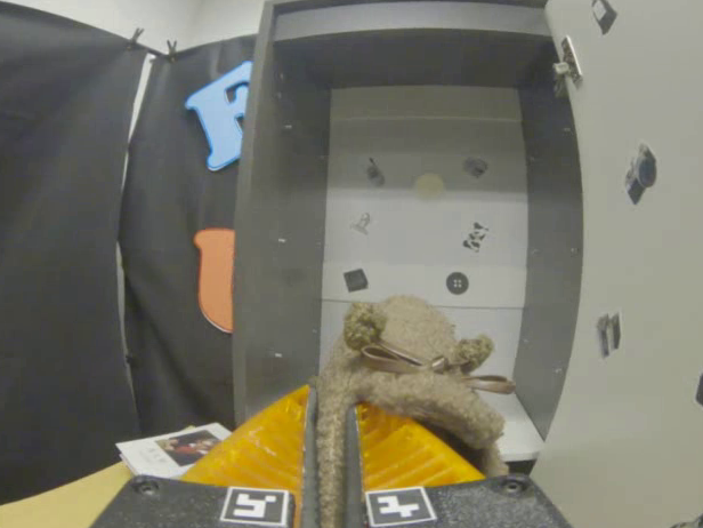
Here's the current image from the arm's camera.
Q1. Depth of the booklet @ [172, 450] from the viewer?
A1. 59.3 cm

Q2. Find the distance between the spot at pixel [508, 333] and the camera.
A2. 57.4 cm

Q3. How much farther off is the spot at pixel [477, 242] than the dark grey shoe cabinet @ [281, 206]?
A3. 13.5 cm

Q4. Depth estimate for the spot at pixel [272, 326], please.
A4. 44.7 cm

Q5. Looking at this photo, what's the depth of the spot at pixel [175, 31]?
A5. 104.8 cm

